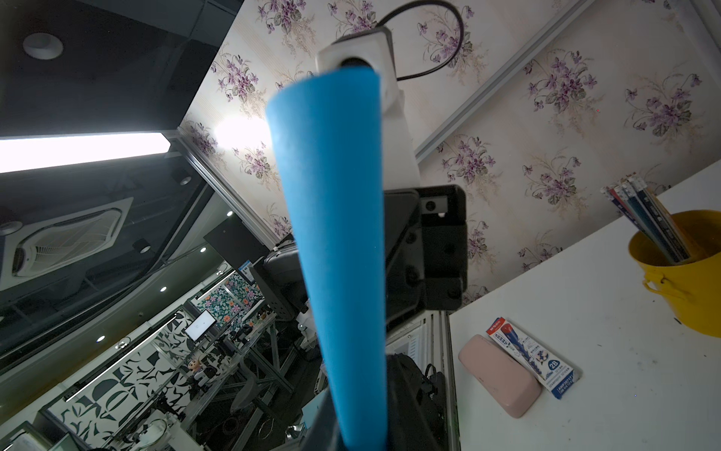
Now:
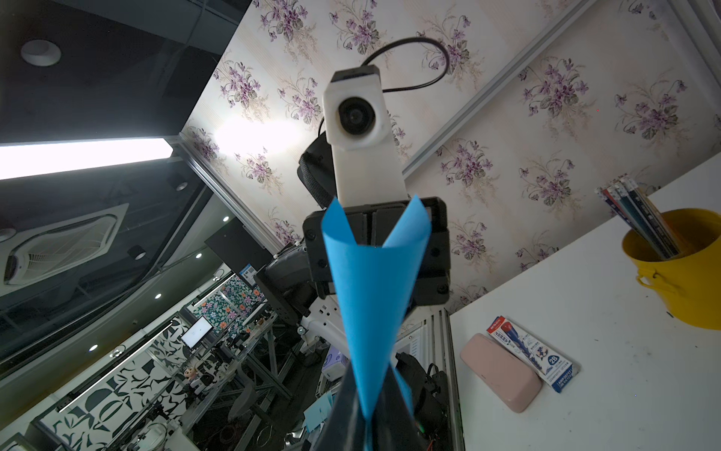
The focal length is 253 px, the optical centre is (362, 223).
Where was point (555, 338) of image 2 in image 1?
[557, 341]
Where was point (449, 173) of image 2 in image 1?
[450, 170]
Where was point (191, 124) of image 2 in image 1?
[189, 118]
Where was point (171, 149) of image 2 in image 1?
[169, 144]
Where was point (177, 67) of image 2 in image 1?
[180, 60]
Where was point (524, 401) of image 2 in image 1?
[522, 406]
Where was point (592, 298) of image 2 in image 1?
[595, 301]
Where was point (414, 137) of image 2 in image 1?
[415, 133]
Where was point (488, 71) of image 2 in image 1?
[492, 64]
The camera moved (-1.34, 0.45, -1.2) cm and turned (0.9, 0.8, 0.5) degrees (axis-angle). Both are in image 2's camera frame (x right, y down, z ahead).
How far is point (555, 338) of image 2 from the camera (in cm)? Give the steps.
In image 1: (557, 341)
Lens distortion: small, but non-square pixels can throw off triangulation
Estimated depth ≈ 46.1 cm
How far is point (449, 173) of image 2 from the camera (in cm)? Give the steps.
In image 1: (450, 170)
Lens distortion: small
Without the rotation = (450, 170) rotated by (-0.9, -0.8, -0.5) degrees = (445, 174)
Shift in x = 445 - 449 = -4 px, too small to triangulate
Estimated depth ≈ 66.6 cm
